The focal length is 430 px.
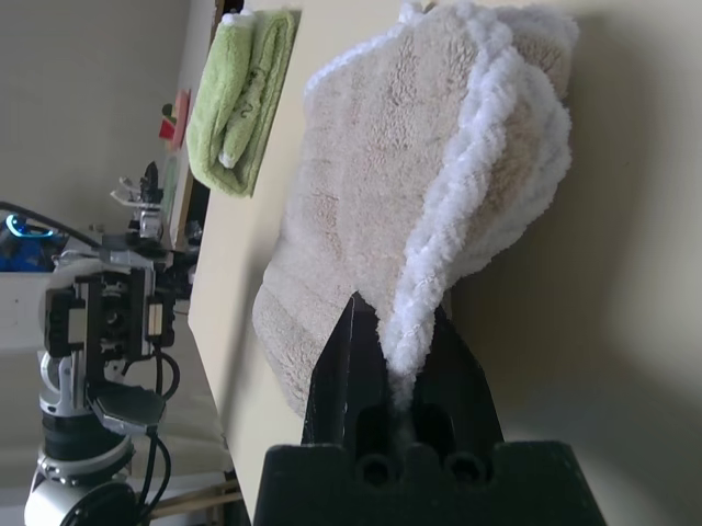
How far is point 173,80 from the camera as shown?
214.9 centimetres

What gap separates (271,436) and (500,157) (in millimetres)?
267

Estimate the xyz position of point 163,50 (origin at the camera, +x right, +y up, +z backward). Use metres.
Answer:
(-0.889, 1.042, -2.093)

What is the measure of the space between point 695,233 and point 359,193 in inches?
3.58

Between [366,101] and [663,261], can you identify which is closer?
[663,261]

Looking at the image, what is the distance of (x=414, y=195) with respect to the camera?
0.119 meters

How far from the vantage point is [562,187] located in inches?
4.80

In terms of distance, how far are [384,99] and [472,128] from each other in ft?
0.164

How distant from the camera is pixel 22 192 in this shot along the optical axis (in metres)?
2.027

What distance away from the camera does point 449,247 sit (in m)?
0.095

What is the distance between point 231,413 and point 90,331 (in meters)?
0.178

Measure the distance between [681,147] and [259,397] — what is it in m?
0.311

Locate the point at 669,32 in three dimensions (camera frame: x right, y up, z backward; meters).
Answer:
(0.077, 0.055, -0.101)

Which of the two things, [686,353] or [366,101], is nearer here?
[686,353]

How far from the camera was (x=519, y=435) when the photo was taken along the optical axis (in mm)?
126

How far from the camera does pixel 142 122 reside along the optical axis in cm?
215.2

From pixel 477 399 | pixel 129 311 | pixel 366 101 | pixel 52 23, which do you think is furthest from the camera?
pixel 52 23

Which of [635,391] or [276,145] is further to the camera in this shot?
[276,145]

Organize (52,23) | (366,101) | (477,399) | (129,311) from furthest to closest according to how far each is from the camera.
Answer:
(52,23), (129,311), (366,101), (477,399)

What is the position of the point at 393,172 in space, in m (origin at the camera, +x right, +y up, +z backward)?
(0.014, 0.027, -0.129)

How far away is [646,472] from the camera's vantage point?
3.75 inches

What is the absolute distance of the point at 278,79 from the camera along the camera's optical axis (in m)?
0.365

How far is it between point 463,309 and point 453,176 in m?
0.067
